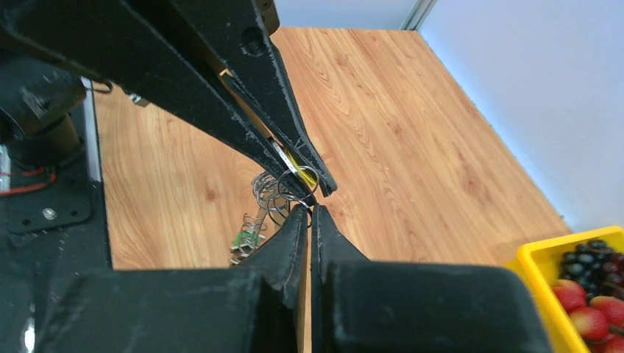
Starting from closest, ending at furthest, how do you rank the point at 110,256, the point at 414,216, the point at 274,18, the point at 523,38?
the point at 274,18 → the point at 110,256 → the point at 414,216 → the point at 523,38

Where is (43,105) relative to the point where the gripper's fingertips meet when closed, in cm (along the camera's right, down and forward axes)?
(-22.7, -7.9, 12.5)

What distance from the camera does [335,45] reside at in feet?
2.164

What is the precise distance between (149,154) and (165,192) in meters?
0.060

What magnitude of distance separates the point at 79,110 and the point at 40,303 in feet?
0.767

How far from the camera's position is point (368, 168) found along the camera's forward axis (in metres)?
0.504

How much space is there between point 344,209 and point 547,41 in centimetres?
50.5

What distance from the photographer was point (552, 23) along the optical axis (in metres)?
0.564

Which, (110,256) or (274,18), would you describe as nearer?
(274,18)

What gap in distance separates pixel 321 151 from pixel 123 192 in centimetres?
27.7

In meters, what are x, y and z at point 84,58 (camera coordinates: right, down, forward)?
(-0.054, -0.028, 0.075)

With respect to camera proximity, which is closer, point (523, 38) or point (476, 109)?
point (523, 38)

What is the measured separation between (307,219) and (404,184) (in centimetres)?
41.3

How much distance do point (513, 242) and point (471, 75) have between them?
0.394 m

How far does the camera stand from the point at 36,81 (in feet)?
0.878

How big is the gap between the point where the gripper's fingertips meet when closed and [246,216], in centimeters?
26.5

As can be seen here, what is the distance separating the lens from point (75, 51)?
0.073m

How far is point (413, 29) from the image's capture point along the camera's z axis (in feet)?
2.746

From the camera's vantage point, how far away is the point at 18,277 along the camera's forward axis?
297mm

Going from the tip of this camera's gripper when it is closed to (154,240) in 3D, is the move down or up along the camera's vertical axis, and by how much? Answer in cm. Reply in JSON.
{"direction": "down", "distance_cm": 5.6}

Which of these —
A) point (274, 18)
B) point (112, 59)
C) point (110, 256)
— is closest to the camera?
point (112, 59)

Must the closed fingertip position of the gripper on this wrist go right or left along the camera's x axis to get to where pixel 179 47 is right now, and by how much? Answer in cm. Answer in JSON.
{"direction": "left", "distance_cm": 3.0}

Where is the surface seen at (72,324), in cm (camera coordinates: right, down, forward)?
(-2.3, 1.5, 3.1)

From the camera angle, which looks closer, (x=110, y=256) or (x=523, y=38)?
(x=110, y=256)

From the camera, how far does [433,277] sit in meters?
0.034

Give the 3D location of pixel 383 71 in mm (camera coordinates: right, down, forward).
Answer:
(157, -215, 659)

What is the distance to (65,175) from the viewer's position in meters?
0.355
